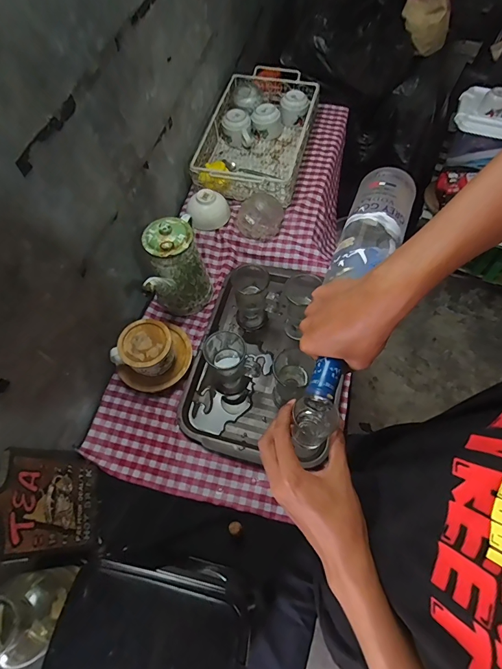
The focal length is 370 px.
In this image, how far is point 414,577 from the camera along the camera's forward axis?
0.281 m

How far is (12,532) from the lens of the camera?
501 mm

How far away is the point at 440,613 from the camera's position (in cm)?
25.5

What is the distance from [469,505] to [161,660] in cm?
33.7

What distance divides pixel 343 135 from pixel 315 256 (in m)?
0.459

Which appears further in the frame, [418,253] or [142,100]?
[142,100]

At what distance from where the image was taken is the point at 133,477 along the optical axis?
2.285 feet

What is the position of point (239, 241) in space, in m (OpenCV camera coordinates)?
(-0.028, -0.229, 0.909)

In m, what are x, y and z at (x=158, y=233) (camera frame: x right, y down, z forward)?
(-0.173, -0.189, 0.690)

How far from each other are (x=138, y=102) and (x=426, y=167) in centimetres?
138.2

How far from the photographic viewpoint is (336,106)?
1.117 meters

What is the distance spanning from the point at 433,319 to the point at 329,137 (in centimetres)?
100.8

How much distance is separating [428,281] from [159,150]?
2.273 feet

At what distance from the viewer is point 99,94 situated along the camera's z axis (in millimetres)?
575

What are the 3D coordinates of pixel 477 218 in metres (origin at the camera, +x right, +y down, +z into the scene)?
(0.182, -0.093, 0.297)

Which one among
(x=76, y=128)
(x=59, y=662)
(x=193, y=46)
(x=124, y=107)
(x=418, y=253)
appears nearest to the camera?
(x=418, y=253)

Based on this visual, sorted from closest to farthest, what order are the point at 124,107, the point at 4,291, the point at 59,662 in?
the point at 59,662
the point at 4,291
the point at 124,107

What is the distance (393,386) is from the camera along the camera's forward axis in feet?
5.006

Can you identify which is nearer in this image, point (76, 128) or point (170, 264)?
point (76, 128)

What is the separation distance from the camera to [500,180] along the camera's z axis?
28.7 cm

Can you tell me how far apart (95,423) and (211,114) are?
0.877 m

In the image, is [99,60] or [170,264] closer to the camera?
[99,60]

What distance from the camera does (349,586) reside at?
1.015 feet
